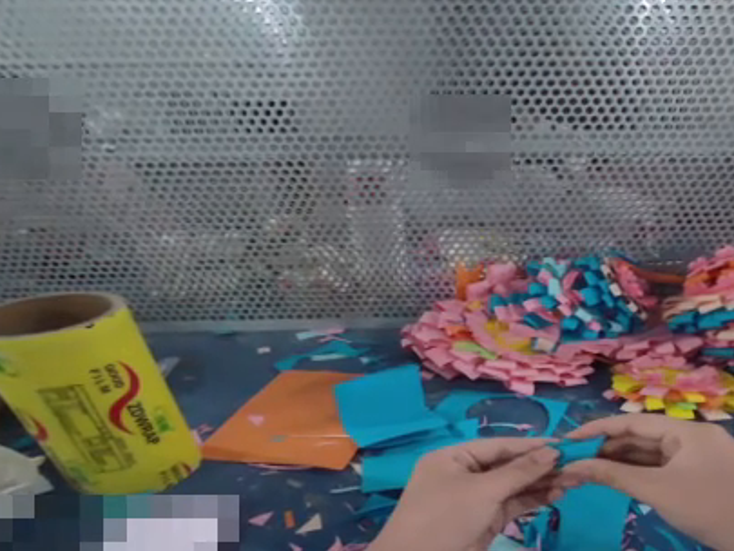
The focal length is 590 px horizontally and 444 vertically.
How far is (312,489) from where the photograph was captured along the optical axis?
39.1 centimetres

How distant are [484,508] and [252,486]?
0.686ft

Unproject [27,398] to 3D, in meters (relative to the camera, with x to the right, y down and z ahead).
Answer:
(-0.192, 0.096, 0.362)

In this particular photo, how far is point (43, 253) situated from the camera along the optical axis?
1.039 metres

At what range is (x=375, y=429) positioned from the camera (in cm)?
44.5

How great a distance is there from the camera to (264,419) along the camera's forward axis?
49.6 centimetres

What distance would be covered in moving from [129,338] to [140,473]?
0.405 ft

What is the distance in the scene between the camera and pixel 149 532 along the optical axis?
13.99 inches

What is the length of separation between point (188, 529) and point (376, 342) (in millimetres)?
333

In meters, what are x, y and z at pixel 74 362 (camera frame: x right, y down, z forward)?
(-0.161, 0.068, 0.355)

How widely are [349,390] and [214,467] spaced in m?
0.126

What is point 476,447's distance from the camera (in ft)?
0.961

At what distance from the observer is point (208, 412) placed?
0.518 m

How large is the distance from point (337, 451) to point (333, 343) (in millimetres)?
232

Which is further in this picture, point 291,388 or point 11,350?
point 291,388

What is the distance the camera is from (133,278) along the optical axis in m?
0.951

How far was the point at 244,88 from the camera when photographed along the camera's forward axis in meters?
1.227

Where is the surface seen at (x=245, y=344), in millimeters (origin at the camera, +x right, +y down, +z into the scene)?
(-132, 104, 674)

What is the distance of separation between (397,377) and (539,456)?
20.4 cm
